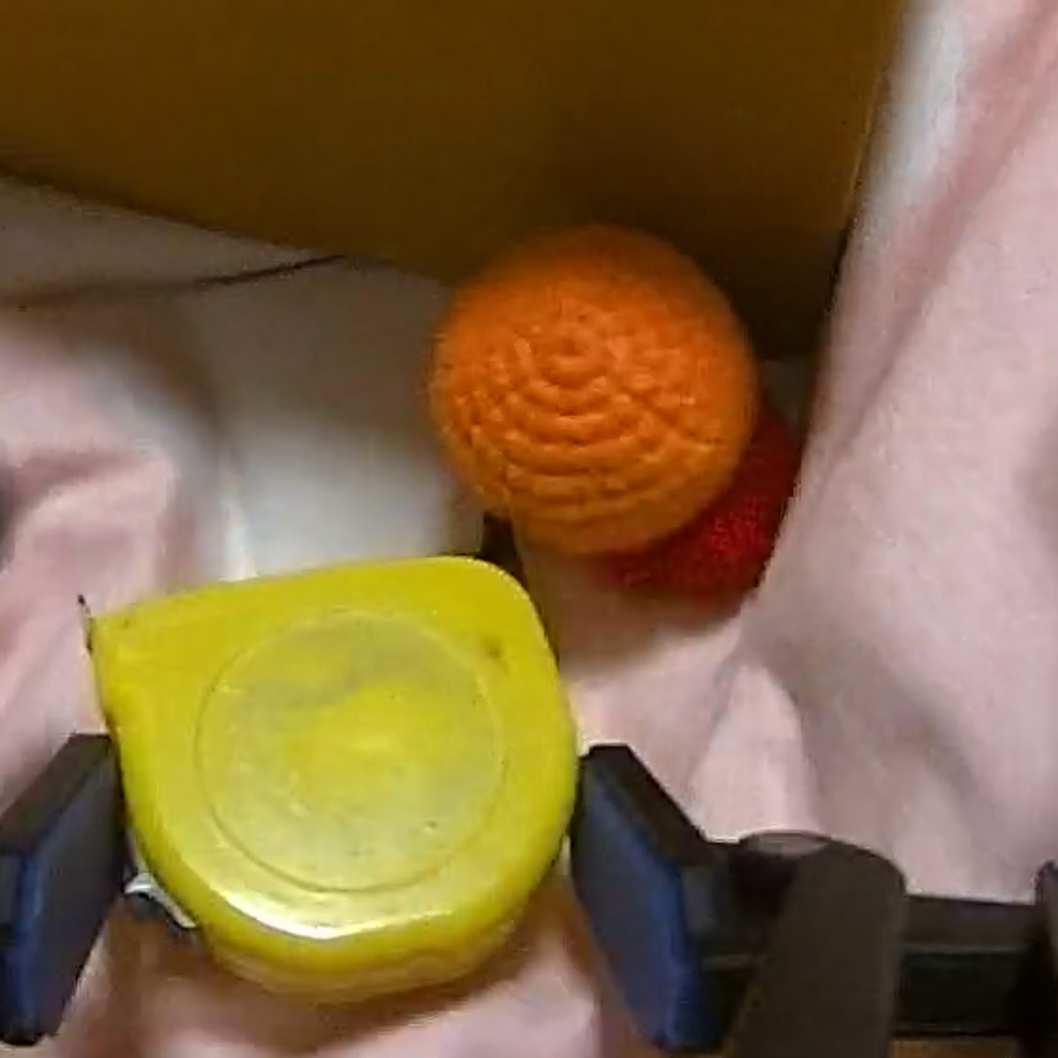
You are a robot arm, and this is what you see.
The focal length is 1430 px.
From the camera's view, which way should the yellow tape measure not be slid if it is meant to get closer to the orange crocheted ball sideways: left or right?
Left

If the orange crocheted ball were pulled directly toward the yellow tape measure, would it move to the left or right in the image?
Left

